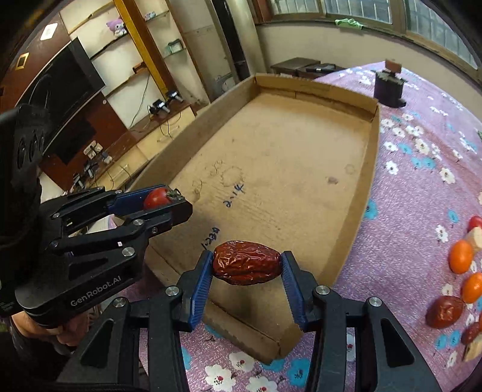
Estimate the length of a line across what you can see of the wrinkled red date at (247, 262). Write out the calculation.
Physical size ≈ 2.8 cm
Edge pixels: (246, 286), (248, 241)
Apparent size = sqrt((248 - 246)^2 + (286 - 241)^2) = 45 px
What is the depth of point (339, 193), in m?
0.163
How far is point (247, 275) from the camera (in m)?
0.106
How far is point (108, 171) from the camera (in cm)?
128.5
